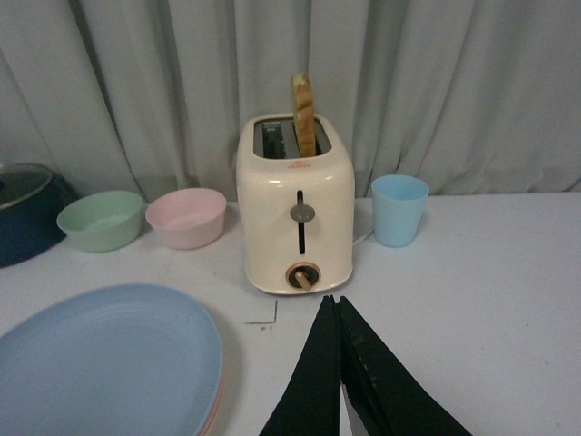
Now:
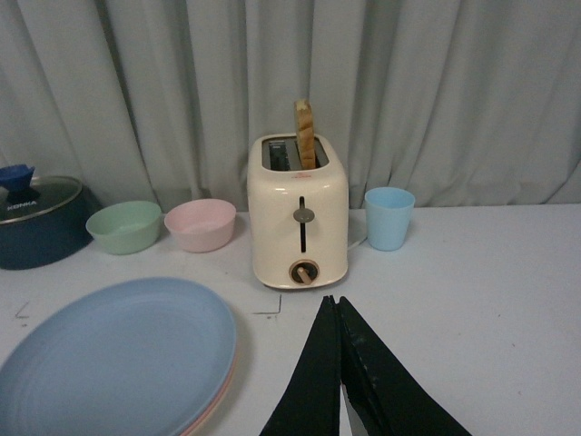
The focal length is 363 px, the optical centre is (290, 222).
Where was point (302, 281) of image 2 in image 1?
[301, 286]
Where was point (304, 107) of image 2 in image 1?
[302, 83]
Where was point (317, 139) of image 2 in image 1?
[317, 120]
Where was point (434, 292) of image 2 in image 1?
[451, 297]
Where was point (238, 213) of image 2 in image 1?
[229, 204]
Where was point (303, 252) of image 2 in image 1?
[302, 253]
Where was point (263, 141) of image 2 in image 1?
[256, 123]
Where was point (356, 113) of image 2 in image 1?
[362, 90]
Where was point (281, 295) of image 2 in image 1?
[277, 301]
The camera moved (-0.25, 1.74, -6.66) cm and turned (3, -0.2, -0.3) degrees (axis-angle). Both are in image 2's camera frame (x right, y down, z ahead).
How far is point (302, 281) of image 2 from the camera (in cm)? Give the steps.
Same point in image 1: (301, 286)
Lens distortion: small
With the camera's turn undone = (301, 286) rotated by (-3, 0.2, 0.3) degrees = (302, 306)
Shift in y = 306 − 281 = 25 px
Pixels from centre = 306 − 222 = 84 px
Depth = (focal length × move down − pixels from centre × move ahead) / shift = (363 × 1.74 − 84 × (-6.66)) / 25 = (631.62 − (-559.44)) / 25 = 1191.06 / 25 = 47.6 cm
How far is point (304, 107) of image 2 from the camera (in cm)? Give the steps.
Same point in image 1: (302, 83)
Lens distortion: small
With the camera's turn undone = (302, 83) rotated by (-3, 0.2, 0.3) degrees = (304, 104)
Shift in y = 104 − 107 = -3 px, too small to triangulate
Depth by eye ≈ 46.9 cm
